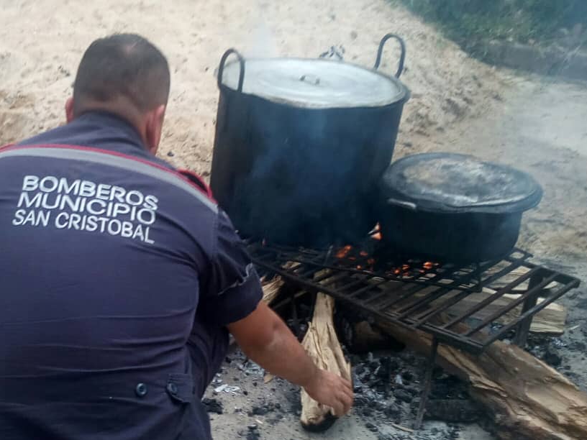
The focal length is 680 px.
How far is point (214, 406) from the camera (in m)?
3.266
